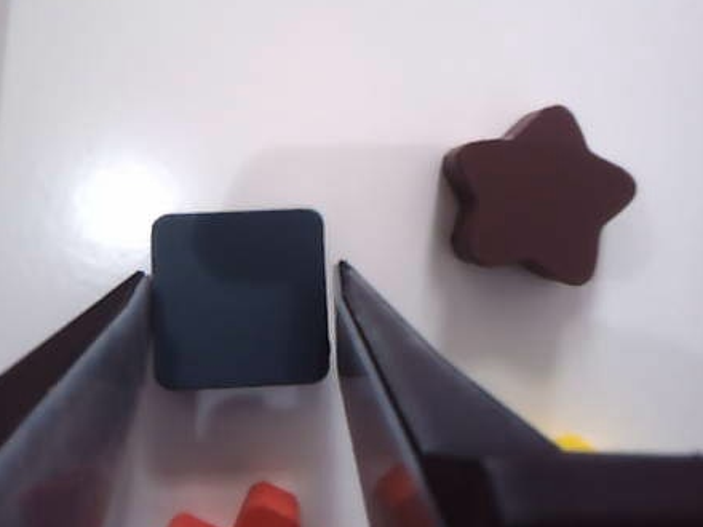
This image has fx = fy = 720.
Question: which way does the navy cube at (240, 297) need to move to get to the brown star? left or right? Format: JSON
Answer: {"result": "right"}

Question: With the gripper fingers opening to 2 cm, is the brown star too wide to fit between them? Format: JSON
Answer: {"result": true}

